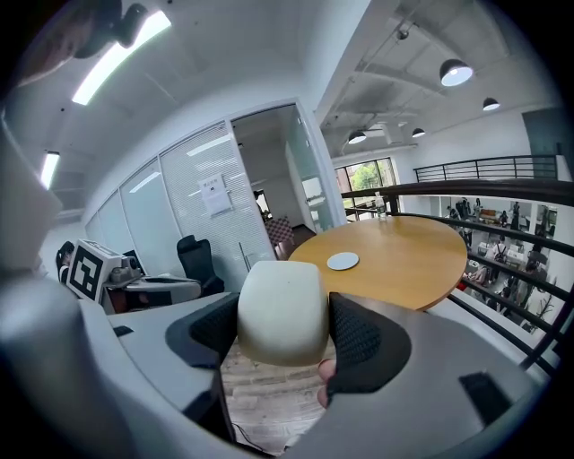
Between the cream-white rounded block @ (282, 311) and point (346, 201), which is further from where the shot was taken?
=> point (346, 201)
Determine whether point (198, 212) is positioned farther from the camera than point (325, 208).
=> no
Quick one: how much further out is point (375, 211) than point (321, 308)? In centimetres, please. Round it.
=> 116 cm
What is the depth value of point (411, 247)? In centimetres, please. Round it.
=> 49 cm
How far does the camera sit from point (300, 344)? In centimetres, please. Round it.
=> 7 cm
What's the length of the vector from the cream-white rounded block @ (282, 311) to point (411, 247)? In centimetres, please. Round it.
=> 72 cm
